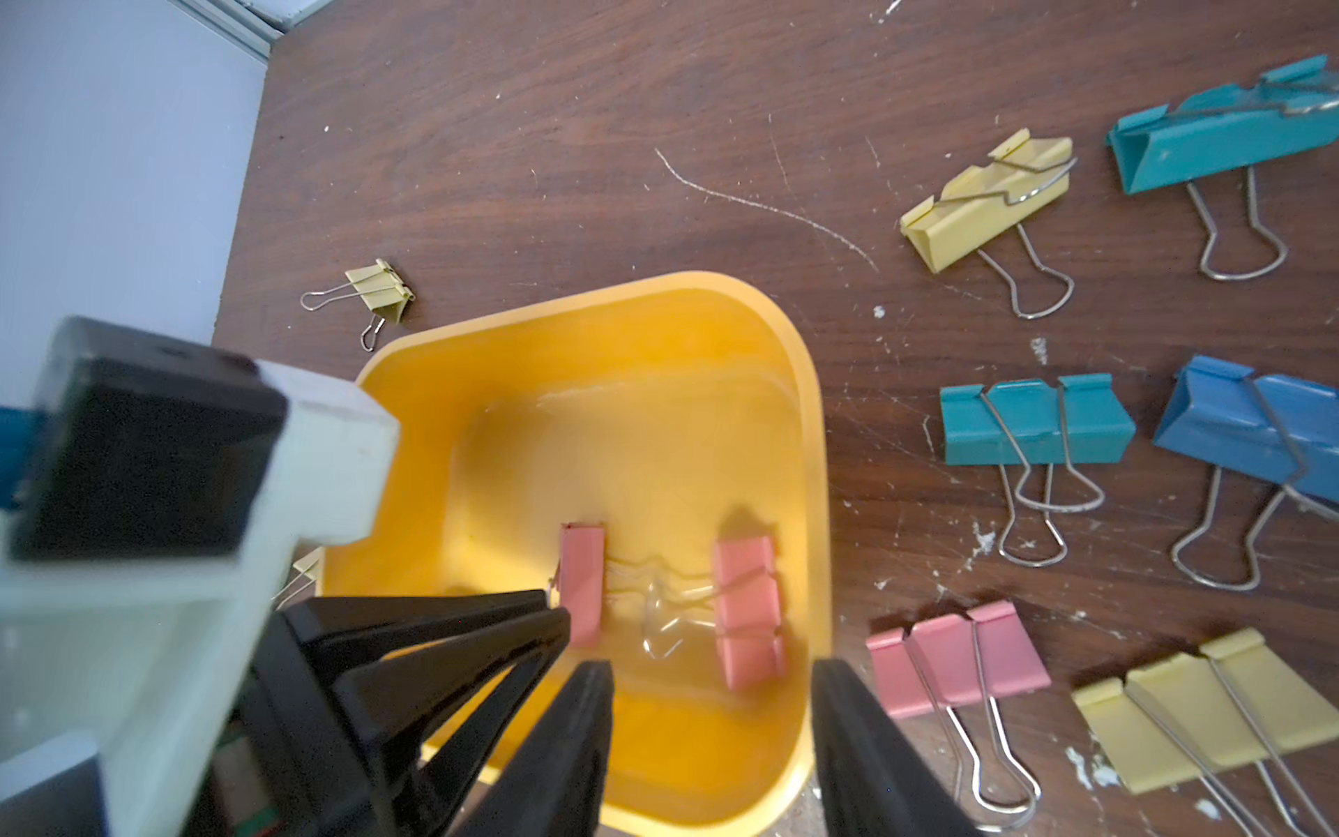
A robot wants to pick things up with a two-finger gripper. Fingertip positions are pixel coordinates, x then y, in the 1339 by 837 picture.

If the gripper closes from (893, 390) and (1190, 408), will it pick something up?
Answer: No

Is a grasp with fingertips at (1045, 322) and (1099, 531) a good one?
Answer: Yes

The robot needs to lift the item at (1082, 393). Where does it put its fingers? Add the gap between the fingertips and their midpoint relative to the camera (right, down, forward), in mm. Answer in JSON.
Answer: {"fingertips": [[1016, 353], [1034, 501]], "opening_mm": 50, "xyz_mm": [120, 1, 167]}

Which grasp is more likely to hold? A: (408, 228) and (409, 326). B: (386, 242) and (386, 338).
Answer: B

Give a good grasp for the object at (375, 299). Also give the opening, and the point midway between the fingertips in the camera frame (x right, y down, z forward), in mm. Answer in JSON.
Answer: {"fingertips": [[377, 250], [395, 335]], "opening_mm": 83, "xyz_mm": [-231, -93, 359]}

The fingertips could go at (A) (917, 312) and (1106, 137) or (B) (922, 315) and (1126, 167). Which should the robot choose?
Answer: A

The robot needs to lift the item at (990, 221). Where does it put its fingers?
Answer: [[891, 294], [1083, 105]]

